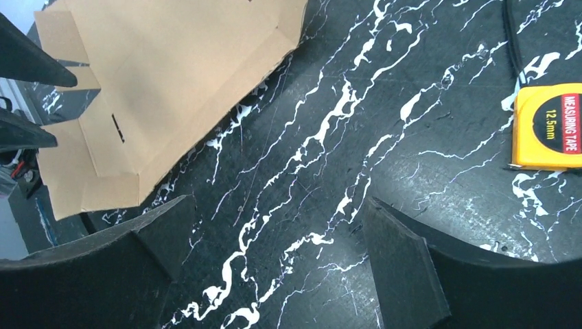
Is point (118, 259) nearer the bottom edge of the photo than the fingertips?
yes
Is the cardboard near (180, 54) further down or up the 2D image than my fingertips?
up
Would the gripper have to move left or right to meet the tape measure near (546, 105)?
right
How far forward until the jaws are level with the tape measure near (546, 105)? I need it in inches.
2.8 in
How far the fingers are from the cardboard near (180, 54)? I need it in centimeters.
33.2 cm
